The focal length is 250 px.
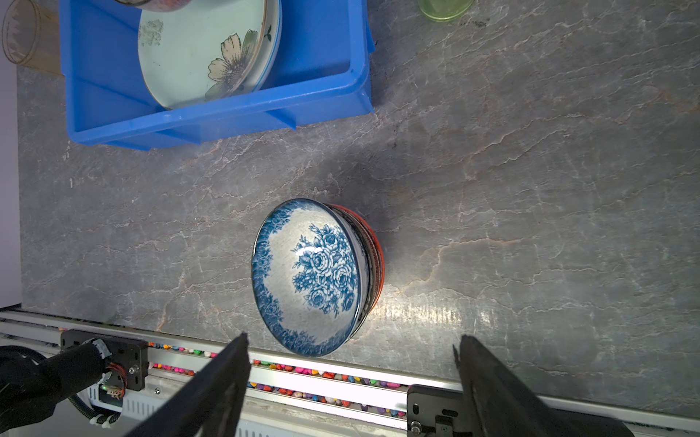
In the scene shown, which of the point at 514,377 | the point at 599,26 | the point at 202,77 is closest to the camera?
the point at 514,377

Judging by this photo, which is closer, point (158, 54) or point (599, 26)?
point (599, 26)

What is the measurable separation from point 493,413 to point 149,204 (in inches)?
19.21

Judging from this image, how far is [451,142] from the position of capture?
26.3cm

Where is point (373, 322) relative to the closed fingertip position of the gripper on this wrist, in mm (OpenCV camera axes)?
(24, 72, 193)

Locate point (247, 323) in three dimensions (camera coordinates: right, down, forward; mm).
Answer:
(-147, 146, 338)

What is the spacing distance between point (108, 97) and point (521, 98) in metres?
0.493

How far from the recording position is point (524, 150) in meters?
0.245

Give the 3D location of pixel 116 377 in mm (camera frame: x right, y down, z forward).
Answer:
(-384, 253, 396)

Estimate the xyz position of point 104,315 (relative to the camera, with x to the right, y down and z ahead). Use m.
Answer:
(-0.427, 0.168, 0.420)

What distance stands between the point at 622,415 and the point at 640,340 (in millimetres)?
68

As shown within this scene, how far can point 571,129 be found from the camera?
23.4cm

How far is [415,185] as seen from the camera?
0.898 feet

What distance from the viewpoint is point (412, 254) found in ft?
0.902

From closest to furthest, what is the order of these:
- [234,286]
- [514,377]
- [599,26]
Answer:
[514,377] → [599,26] → [234,286]

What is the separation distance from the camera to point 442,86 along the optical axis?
265 mm

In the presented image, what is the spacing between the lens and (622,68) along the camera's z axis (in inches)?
8.78

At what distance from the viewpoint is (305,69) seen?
0.305 m

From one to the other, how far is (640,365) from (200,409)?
346mm

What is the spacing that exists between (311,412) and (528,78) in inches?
17.03

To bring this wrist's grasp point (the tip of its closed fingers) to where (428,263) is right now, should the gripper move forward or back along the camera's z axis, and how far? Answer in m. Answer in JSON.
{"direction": "forward", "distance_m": 0.176}

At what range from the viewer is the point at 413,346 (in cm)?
27.5

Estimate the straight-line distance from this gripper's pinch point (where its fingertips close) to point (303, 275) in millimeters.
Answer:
163

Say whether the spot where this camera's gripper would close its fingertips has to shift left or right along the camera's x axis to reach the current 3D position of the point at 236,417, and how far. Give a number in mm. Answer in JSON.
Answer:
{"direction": "left", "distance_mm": 40}

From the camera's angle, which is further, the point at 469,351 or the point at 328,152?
the point at 328,152

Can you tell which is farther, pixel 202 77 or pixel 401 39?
pixel 202 77

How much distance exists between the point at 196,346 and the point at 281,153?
29.7cm
